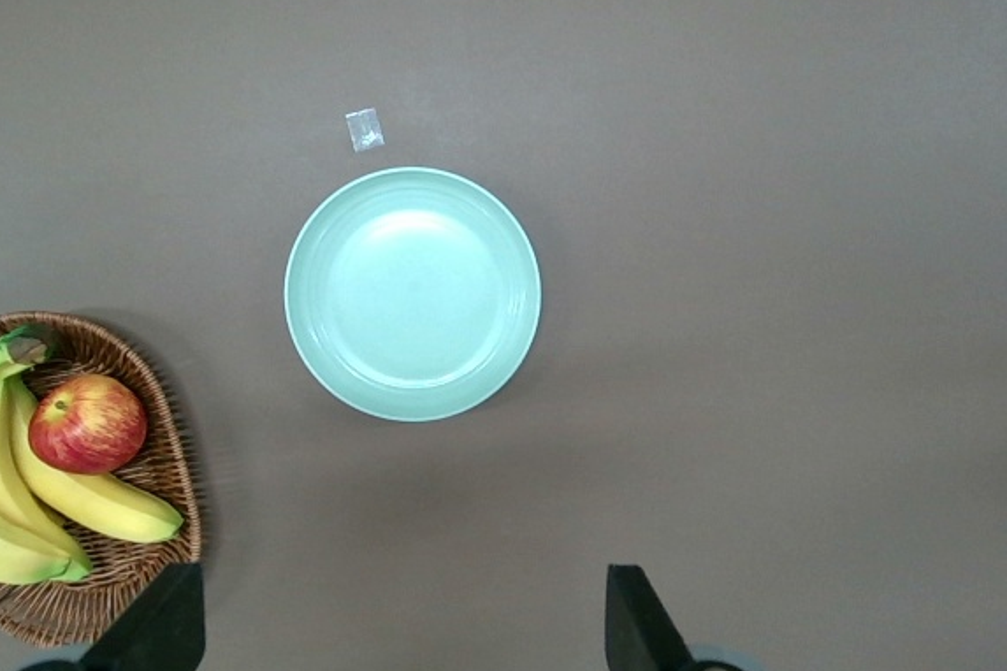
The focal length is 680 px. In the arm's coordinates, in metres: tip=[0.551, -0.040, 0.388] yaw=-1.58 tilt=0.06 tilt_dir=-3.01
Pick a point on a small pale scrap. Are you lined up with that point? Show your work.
Small pale scrap: pixel (364, 125)
Where the gripper would land: (433, 330)
Offset right in the picture ≈ -0.050 m
Offset up in the picture ≈ 0.163 m
Picture right, in the arm's axes = (cos(yaw), sin(yaw)) = (cos(-1.58), sin(-1.58)) = (-0.009, -1.000)
Picture up, in the arm's axes = (-sin(yaw), cos(yaw)) = (1.000, -0.009)
Move = offset right · picture right + offset up · picture up = -0.050 · (-0.009, -1.000) + 0.163 · (1.000, -0.009) = (0.163, 0.049) m
Goal = tip + move = (0.551, -0.040) + (0.163, 0.049) = (0.714, 0.009) m
Distance to move = √(0.163² + 0.049²) = 0.170 m
Lined up (within 0.02 m)? 0.170 ≥ 0.02, so no
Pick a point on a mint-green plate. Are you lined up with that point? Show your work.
Mint-green plate: pixel (412, 278)
Where the gripper would land: (433, 330)
Offset right in the picture ≈ -0.016 m
Offset up in the picture ≈ 0.042 m
Picture right, in the arm's axes = (cos(yaw), sin(yaw)) = (cos(-1.58), sin(-1.58)) = (-0.009, -1.000)
Picture up, in the arm's axes = (-sin(yaw), cos(yaw)) = (1.000, -0.009)
Move = offset right · picture right + offset up · picture up = -0.016 · (-0.009, -1.000) + 0.042 · (1.000, -0.009) = (0.042, 0.016) m
Goal = tip + move = (0.551, -0.040) + (0.042, 0.016) = (0.593, -0.024) m
Distance to move = √(0.042² + 0.016²) = 0.045 m
Lined up (within 0.02 m)? 0.045 ≥ 0.02, so no
